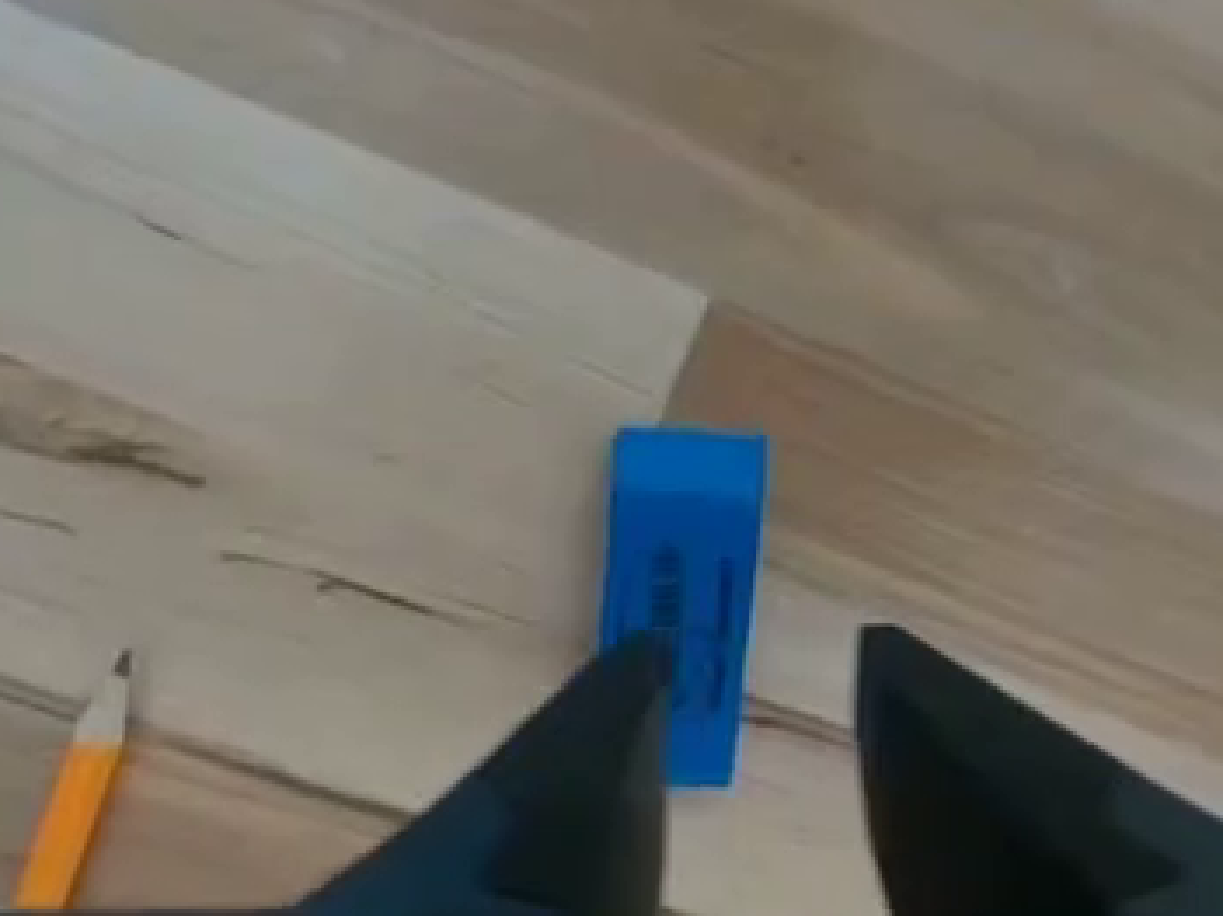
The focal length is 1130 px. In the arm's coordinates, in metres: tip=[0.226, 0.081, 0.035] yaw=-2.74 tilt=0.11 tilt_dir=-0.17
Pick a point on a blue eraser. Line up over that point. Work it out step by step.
Blue eraser: at (688, 506)
Spot straight below the gripper: (777, 527)
Gap right in the picture ≈ -0.012 m
Gap up in the picture ≈ 0.003 m
Picture right, in the arm's axes = (cos(yaw), sin(yaw)) = (cos(-2.74), sin(-2.74)) = (-0.920, -0.391)
Picture up, in the arm's axes = (-sin(yaw), cos(yaw)) = (0.391, -0.920)
Move = gap right * picture right + gap up * picture up = -0.012 * (-0.920, -0.391) + 0.003 * (0.391, -0.920) = (0.012, 0.002) m
Target = tip + move = (0.226, 0.081) + (0.012, 0.002) = (0.238, 0.083) m
Length of the move = sqrt(0.012^2 + 0.002^2) = 0.012 m
Lined up to begin with (within 0.02 m)? 0.012 < 0.02, so yes
